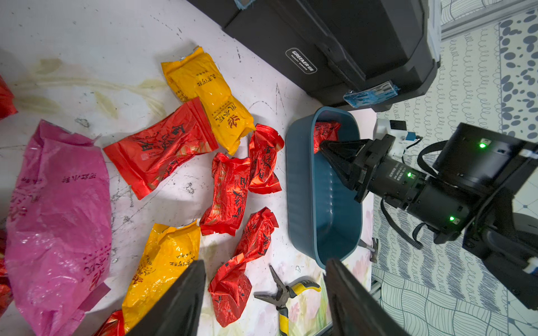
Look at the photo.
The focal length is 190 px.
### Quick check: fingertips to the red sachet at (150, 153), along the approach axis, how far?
10.7 cm

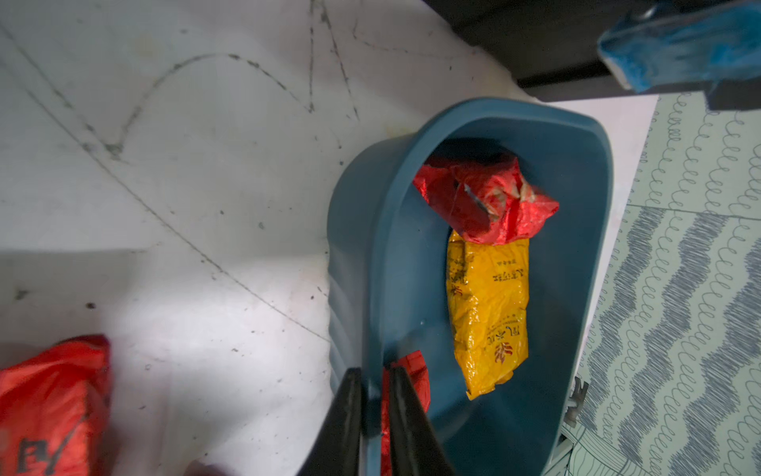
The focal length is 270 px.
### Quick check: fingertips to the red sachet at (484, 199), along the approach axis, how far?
5.4 cm

